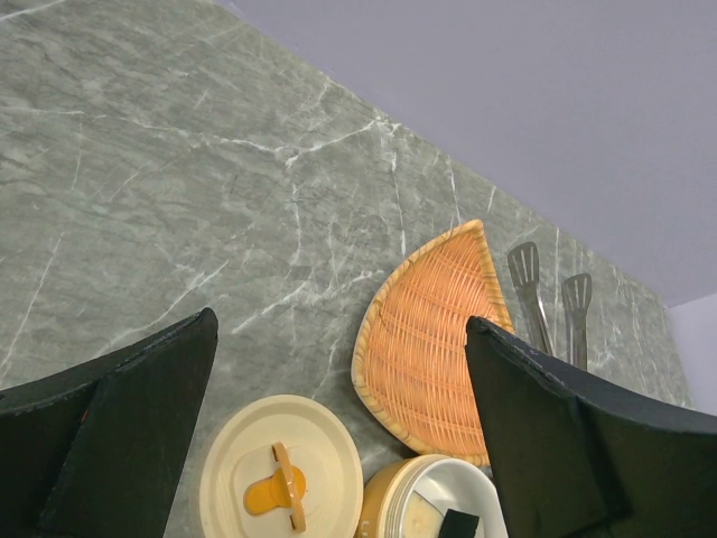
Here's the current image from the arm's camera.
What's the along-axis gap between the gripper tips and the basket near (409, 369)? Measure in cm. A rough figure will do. The remaining forward travel before the fingers are even with the basket near (409, 369) is 10 centimeters.
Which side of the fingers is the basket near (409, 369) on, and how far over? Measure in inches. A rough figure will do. The off-center distance of the basket near (409, 369) from the gripper centerline is 2 inches right.
